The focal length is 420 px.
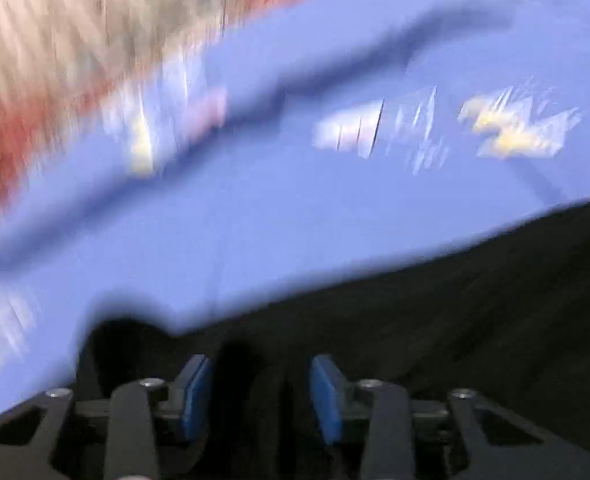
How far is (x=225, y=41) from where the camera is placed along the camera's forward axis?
600 mm

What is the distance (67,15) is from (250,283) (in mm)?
1303

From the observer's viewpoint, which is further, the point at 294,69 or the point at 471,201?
the point at 294,69

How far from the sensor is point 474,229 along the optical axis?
0.787 ft

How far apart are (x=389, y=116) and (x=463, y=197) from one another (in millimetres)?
170

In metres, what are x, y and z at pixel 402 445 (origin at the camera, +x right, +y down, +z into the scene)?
(0.019, 0.036, 0.067)

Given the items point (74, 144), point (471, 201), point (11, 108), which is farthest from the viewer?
point (11, 108)

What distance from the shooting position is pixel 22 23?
1.08 m

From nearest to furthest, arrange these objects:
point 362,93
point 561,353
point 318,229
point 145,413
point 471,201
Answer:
1. point 145,413
2. point 561,353
3. point 471,201
4. point 318,229
5. point 362,93

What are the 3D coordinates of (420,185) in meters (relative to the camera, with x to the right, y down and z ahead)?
(0.091, -0.040, 0.299)

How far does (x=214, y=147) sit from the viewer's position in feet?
1.85

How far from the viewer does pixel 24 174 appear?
76.0 centimetres

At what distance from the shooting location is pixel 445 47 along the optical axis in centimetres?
47.8

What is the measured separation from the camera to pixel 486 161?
0.28 m

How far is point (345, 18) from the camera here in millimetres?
534

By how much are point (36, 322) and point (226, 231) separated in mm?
250

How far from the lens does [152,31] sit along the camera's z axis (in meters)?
1.16

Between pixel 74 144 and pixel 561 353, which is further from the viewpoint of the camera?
pixel 74 144

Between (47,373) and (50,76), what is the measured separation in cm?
129.2

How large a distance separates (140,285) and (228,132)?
0.27 meters

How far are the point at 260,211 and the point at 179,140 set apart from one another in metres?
0.25

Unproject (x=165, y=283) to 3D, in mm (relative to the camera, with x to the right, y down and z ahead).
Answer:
(-114, 38, 360)

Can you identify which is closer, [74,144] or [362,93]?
[362,93]
